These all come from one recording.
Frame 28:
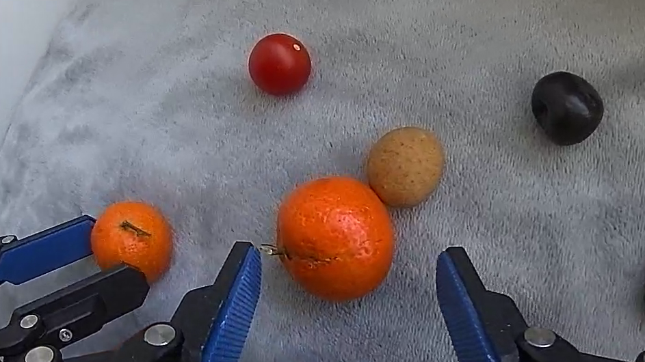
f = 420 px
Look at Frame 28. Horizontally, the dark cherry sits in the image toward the right.
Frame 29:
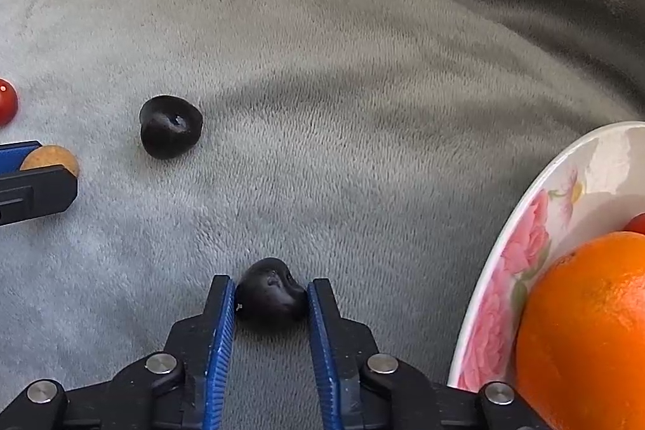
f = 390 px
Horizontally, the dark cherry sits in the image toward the left.
